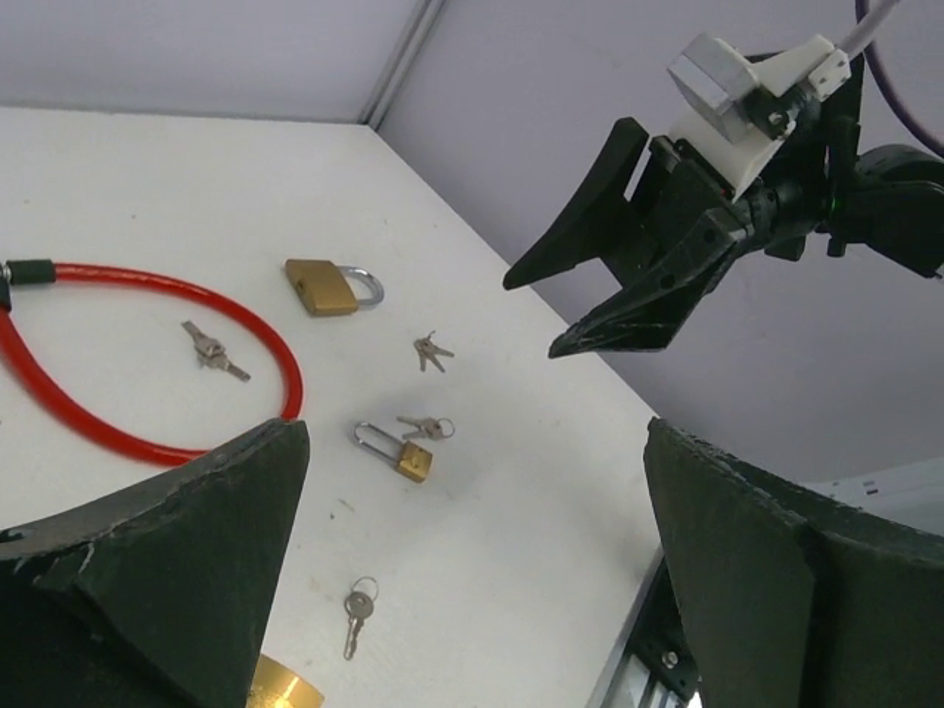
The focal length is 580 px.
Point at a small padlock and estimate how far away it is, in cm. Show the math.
Location: (415, 460)
Endpoints: (354, 428), (428, 470)
Size in the image = sqrt((428 - 354)^2 + (470 - 428)^2) = 85 px
Actual size: about 7.2 cm
Distance from the camera = focal length * actual size / size in the image = 580 * 7.2 / 85 = 49.1 cm
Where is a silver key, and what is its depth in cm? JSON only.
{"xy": [359, 604], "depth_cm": 39.0}
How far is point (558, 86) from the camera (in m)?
0.78
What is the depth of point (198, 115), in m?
0.69
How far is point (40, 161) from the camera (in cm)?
48.8
